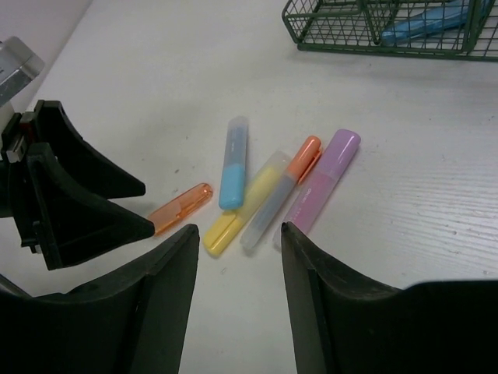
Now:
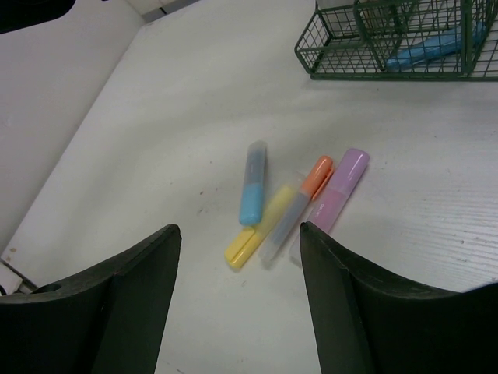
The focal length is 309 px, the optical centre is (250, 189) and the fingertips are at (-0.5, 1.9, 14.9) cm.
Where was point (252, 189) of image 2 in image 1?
[233, 171]
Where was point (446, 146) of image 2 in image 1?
[441, 130]
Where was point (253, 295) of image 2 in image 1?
[233, 284]
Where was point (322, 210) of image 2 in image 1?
[309, 195]
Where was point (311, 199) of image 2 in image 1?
[297, 183]
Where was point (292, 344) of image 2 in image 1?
[273, 336]
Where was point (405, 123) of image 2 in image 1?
[399, 103]
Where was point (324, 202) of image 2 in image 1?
[312, 186]
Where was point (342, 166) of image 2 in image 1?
[331, 148]
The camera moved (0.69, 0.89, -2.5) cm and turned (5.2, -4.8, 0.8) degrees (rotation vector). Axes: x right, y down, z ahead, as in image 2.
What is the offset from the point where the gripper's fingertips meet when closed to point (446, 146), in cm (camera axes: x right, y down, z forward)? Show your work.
In image 1: (441, 130)
Lens distortion: small
Without the rotation = (441, 130) rotated by (-5.2, 4.8, -0.8) degrees = (475, 153)
Parallax in x = 475 - 446 = 29 px
Pixels from centre = 475 - 250 = 225 px
Depth = (focal length * move right - pixels from centre * move ahead) / parallax = (309 * 0.69 - 225 * (-2.5)) / 29 = (213.21 - (-562.5)) / 29 = 775.71 / 29 = 26.7 cm
Right of the camera: about 17.2 cm
Down from the camera: about -3.7 cm
Offset = (right, down, depth) - fingertips = (17.2, -3.7, 26.7) - (-0.5, 1.9, 14.9) = (17.7, -5.6, 11.8) cm
Between the fingers? no
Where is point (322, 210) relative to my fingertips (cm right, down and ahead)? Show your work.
In image 1: (309, 195)
Lens distortion: small
Without the rotation = (309, 195) rotated by (-5.2, 4.8, -0.8) degrees = (337, 223)
Parallax in x = 337 - 322 = 15 px
Pixels from centre = 337 - 250 = 87 px
Depth = (focal length * move right - pixels from centre * move ahead) / parallax = (309 * 0.69 - 87 * (-2.5)) / 15 = (213.21 - (-217.5)) / 15 = 430.71 / 15 = 28.7 cm
Right of the camera = (x - centre x) * depth / focal length = (322 - 250) * 28.7 / 309 = 6.7 cm
Down from the camera = (y - centre y) * depth / focal length = (210 - 189) * 28.7 / 309 = 2.0 cm
Offset = (right, down, depth) - fingertips = (6.7, 2.0, 28.7) - (-0.5, 1.9, 14.9) = (7.2, 0.1, 13.8) cm
Between the fingers? no
